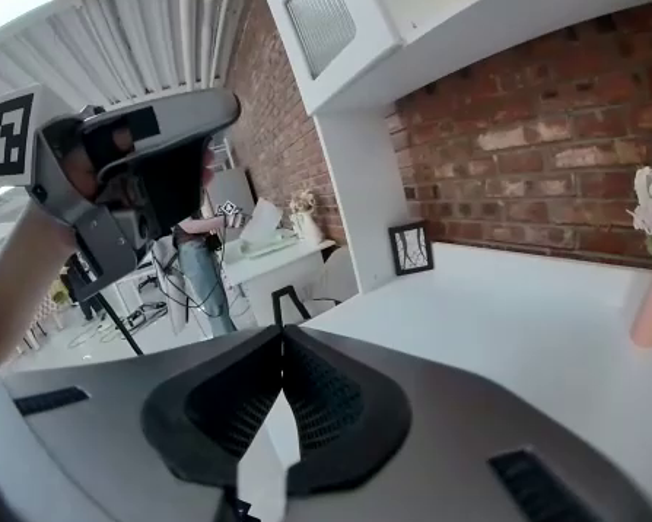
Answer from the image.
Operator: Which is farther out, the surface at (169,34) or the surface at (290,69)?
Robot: surface at (169,34)
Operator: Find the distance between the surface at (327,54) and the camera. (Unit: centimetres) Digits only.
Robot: 33.5
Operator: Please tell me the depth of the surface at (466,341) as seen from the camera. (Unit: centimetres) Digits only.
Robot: 39.9
